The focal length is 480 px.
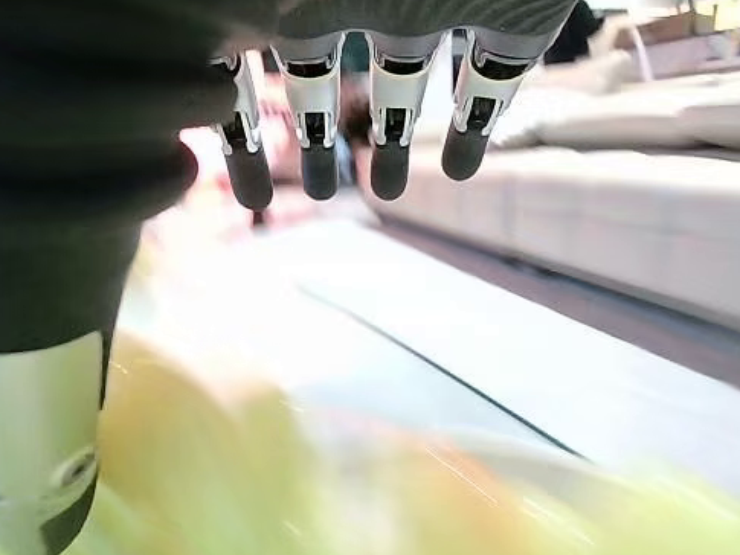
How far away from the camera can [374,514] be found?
0.165m

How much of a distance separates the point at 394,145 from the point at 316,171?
0.035 meters

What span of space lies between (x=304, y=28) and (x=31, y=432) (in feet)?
0.274

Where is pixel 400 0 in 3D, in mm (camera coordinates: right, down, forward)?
(5, -46, 87)

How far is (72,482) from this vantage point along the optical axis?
0.070m

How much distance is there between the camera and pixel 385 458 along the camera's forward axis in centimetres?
19.8

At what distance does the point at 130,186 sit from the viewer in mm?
54

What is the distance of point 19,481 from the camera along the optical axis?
0.064m

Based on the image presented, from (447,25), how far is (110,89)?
7.0 cm

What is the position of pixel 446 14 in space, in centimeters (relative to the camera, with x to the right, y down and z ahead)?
(1.4, -4.7, 9.3)

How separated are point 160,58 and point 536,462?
0.611 ft

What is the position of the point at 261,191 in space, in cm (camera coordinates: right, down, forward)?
(-4.4, -3.4, 20.0)

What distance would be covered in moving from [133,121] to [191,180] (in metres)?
0.014

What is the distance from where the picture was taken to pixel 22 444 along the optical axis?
6.1 cm

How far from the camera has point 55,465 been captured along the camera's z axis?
0.066 metres

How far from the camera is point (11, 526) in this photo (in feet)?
0.224

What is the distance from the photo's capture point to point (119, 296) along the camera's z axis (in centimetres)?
6.5

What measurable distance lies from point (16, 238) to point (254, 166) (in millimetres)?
152
